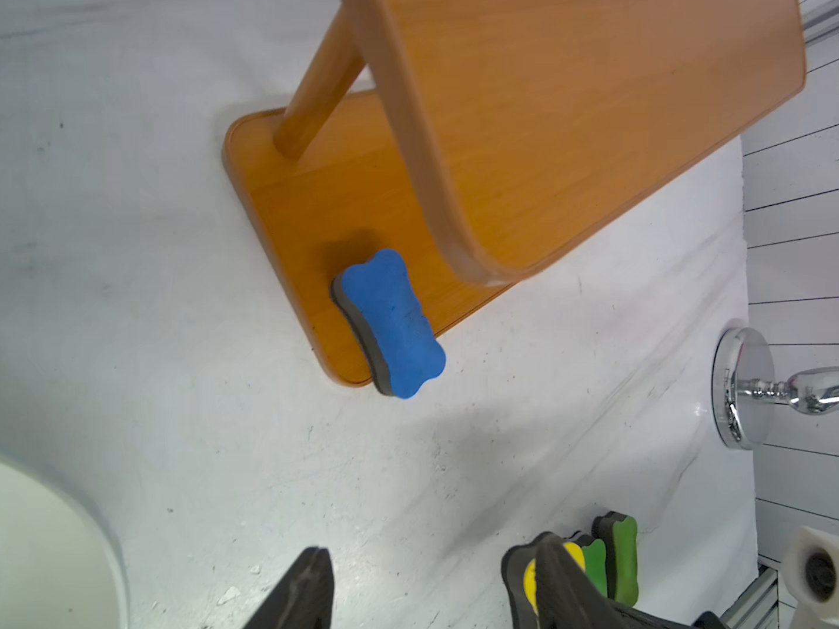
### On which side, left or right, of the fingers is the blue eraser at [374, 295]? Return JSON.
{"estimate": "left"}

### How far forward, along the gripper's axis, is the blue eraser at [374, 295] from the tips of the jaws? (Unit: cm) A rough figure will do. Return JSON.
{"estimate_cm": 12}

